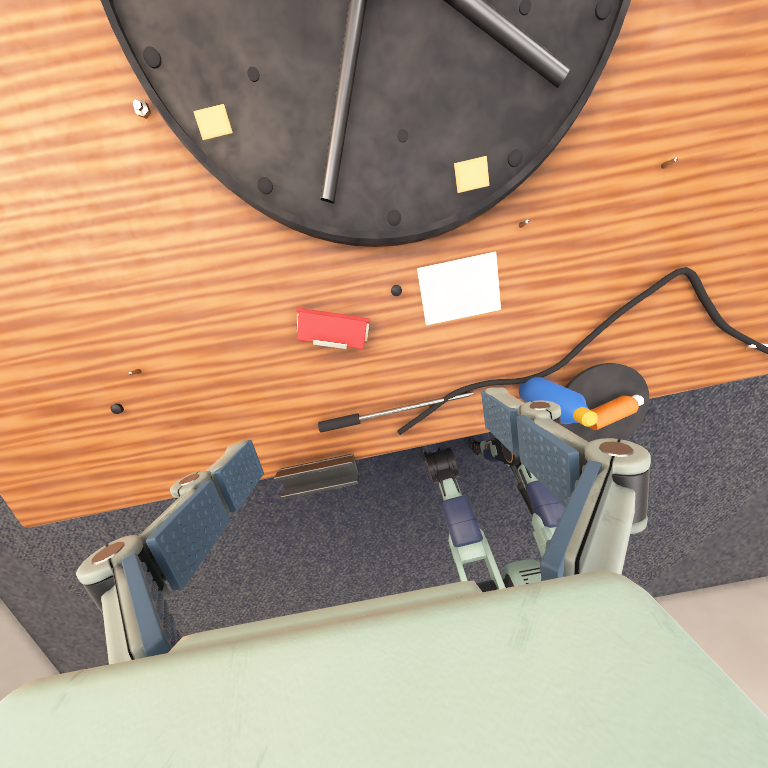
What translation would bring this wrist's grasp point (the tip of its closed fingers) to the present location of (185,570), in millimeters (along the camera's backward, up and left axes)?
(64, -40, 65)

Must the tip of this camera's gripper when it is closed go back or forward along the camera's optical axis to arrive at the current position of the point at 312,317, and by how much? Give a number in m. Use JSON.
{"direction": "forward", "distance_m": 0.315}

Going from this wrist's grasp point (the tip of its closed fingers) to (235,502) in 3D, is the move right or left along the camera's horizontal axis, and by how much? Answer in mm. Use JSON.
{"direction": "left", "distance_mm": 66}

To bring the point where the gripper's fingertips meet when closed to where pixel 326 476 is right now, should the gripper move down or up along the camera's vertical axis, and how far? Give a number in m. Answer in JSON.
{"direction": "down", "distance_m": 0.164}

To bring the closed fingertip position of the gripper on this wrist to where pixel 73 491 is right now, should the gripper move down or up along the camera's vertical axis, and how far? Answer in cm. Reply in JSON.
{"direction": "down", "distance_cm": 19.6}

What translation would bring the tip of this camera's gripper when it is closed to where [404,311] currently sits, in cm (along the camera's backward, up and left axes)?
(-33.8, 16.2, -4.6)

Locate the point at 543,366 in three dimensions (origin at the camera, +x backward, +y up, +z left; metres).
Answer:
(-0.542, 0.034, -0.312)

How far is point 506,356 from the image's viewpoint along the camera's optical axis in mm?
534

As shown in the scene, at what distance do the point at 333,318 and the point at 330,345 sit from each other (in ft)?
0.15

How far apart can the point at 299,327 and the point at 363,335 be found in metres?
0.11

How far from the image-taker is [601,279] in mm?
502

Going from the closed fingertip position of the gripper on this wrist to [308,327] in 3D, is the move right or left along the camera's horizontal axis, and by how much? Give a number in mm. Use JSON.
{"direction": "left", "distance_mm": 124}

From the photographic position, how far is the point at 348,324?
48.7cm

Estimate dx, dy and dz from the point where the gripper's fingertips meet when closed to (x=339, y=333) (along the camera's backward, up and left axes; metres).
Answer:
(-0.323, 0.119, 0.070)

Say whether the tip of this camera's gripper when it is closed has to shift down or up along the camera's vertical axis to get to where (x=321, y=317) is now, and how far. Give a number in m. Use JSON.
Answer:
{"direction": "up", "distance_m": 0.145}

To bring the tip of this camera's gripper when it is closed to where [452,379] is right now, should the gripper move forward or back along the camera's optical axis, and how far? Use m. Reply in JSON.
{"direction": "forward", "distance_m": 0.376}

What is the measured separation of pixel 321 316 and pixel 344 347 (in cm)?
6.6

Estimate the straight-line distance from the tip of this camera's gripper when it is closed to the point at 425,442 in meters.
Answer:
0.43

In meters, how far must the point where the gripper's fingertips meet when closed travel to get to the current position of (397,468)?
1.33

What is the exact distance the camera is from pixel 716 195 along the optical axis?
471 millimetres
